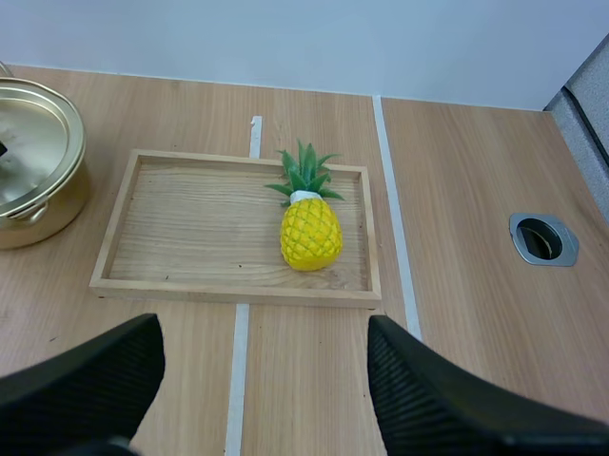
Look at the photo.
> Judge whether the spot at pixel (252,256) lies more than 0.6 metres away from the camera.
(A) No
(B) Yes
A
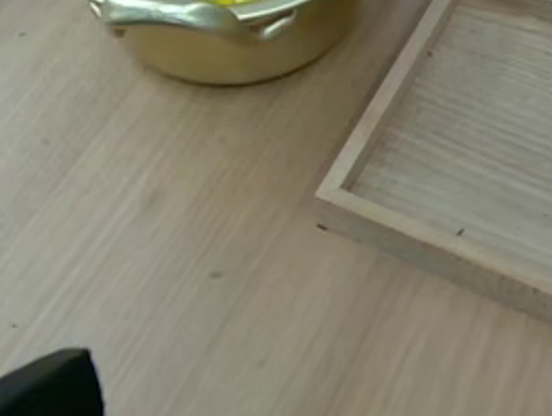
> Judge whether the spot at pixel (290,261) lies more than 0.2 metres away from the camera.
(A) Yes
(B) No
A
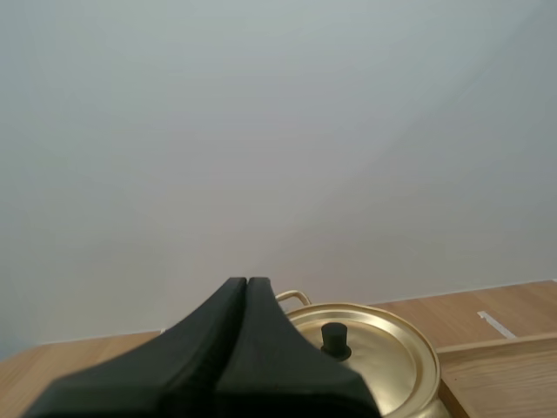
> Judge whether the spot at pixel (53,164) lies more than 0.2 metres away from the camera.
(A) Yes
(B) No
A
